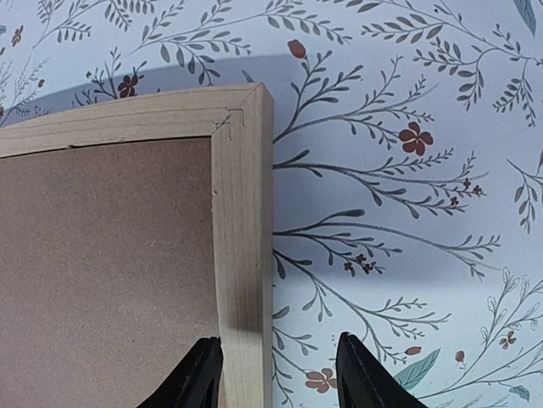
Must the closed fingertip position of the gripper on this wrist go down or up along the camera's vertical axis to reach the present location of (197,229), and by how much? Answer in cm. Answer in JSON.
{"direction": "up", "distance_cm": 4.2}

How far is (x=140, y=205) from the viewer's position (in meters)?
0.11

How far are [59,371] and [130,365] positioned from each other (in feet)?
0.27

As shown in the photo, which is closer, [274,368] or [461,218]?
[461,218]

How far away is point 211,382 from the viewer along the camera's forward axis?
3.37 inches

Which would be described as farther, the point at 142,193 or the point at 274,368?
the point at 274,368

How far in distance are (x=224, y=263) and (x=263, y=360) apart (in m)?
0.05

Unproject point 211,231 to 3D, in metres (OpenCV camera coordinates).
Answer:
(-0.023, 0.011, 0.108)

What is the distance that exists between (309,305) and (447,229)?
72mm

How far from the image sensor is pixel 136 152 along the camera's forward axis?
0.11 m

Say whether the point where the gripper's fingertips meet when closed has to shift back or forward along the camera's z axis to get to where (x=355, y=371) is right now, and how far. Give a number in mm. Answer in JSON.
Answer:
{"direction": "back", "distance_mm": 19}

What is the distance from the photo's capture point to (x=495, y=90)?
0.10 meters

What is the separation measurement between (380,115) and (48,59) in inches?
7.86

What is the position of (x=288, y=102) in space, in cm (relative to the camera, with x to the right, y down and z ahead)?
(0.6, -4.2, 11.7)

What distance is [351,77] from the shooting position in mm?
111

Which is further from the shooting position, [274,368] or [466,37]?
[274,368]

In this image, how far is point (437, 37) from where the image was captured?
10.2cm

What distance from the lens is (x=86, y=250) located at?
0.390 feet

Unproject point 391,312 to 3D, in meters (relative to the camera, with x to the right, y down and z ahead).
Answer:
(0.055, 0.051, 0.121)

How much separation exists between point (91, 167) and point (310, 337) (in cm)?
12.9

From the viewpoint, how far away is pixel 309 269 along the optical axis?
0.12m

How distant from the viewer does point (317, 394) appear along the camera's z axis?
0.13 m

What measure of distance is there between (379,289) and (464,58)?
114 millimetres

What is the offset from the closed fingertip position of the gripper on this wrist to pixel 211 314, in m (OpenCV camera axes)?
(-0.027, -0.006, 0.019)

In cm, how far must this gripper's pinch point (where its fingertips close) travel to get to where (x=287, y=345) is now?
4.2
